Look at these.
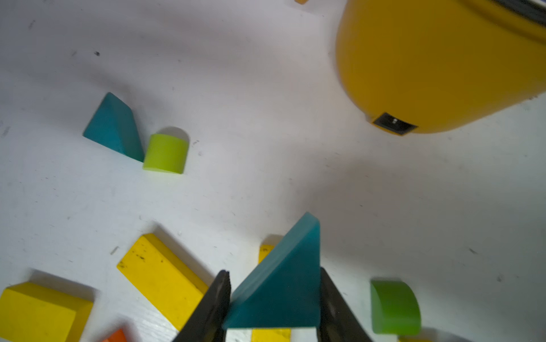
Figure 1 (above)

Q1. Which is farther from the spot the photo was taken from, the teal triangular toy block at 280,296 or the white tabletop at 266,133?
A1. Looks like the white tabletop.

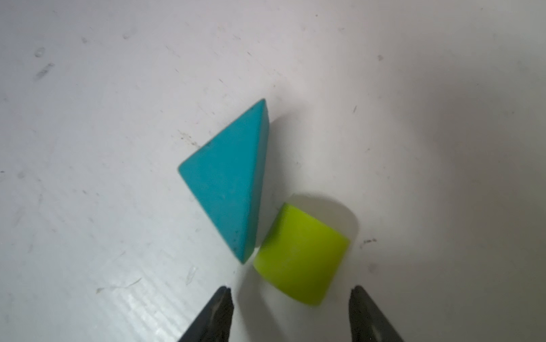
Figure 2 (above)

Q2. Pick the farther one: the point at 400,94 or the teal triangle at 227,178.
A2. The point at 400,94 is farther.

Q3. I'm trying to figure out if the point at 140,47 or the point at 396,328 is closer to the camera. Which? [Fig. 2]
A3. The point at 396,328, it seems.

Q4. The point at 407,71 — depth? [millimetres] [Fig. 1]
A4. 130mm.

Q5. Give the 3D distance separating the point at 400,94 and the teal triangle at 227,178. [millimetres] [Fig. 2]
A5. ~98mm

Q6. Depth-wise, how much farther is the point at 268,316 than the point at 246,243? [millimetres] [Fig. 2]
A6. Close to 22mm.

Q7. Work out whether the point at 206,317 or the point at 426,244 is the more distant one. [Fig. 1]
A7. Looks like the point at 426,244.

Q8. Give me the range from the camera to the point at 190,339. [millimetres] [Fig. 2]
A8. I'd estimate 69mm.

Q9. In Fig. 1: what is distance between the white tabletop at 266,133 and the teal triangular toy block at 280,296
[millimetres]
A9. Estimated: 139mm.

